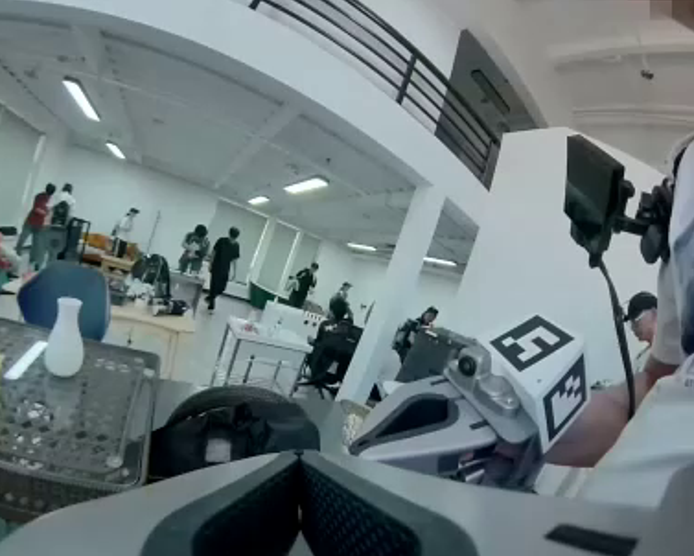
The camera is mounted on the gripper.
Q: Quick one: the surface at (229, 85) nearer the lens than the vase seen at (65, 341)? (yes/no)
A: no
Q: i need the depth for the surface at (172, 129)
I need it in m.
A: 3.515
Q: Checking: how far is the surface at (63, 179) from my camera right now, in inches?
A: 149.6
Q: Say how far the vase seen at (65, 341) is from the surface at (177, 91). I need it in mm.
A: 3230
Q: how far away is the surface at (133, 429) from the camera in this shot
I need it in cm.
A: 44.4
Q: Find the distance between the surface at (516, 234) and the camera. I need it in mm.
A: 2951
